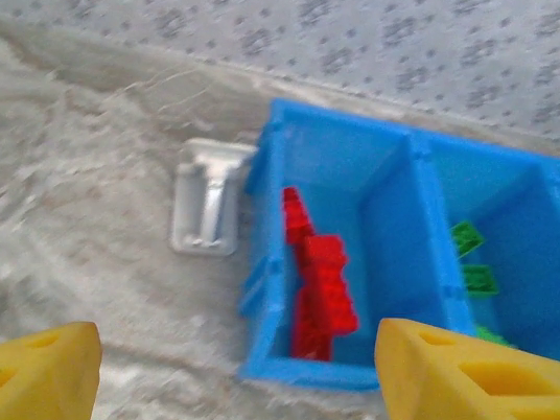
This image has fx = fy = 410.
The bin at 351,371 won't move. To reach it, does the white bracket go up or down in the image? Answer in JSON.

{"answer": "down"}

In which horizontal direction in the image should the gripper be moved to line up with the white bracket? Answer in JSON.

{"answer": "left"}

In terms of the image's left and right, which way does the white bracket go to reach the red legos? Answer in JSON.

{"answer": "right"}

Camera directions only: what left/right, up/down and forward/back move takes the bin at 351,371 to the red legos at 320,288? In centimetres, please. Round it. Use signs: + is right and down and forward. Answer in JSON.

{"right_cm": -2, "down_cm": -6, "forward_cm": 4}

